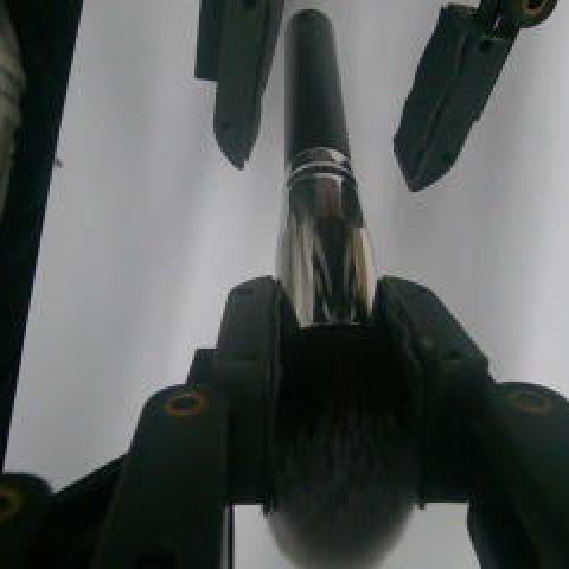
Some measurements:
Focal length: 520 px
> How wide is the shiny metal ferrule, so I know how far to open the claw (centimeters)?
1.5 centimetres.
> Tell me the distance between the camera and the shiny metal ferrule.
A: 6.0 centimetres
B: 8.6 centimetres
B: 8.6 centimetres
